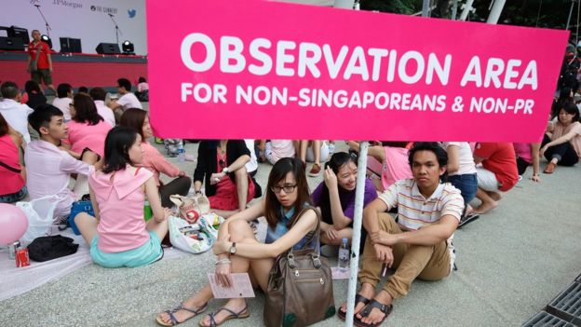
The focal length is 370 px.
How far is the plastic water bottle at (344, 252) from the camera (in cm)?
281.2
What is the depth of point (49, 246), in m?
2.89
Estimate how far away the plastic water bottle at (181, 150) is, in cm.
587.9
